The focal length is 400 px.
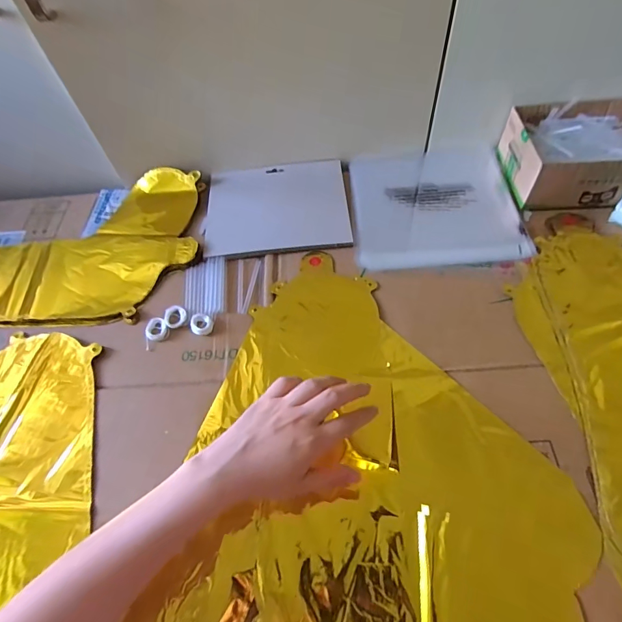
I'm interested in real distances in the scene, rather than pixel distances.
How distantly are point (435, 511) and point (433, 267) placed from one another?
27.3cm

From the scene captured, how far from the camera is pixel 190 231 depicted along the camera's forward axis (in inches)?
21.77

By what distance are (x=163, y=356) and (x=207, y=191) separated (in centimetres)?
26.8

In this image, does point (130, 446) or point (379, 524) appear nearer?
point (379, 524)

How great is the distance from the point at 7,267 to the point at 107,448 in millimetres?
320

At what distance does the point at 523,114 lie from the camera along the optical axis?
0.556 meters

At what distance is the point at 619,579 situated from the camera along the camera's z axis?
32.0cm

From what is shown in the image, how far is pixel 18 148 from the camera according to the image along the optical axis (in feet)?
3.113

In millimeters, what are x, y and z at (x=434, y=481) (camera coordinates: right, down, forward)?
(114, 157, 369)

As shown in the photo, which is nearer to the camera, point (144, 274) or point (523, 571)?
point (523, 571)

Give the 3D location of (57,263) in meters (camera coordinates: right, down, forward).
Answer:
(-0.338, -0.062, 0.537)

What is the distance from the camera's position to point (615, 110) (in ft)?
1.819

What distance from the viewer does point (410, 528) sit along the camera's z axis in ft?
1.149

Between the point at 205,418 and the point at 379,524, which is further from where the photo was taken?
the point at 205,418

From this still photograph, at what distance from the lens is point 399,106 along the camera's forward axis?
2.209ft

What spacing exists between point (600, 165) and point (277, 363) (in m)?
0.445

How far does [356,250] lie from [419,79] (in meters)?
0.352

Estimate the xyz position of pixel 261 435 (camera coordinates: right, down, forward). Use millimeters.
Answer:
(-40, 100, 320)

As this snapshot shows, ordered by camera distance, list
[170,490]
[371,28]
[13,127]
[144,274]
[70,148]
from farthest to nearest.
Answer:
[70,148], [13,127], [371,28], [144,274], [170,490]

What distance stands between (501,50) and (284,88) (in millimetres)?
374

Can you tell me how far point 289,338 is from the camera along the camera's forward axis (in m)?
0.456

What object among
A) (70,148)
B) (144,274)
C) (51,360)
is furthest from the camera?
(70,148)

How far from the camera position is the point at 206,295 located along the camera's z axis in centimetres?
49.4
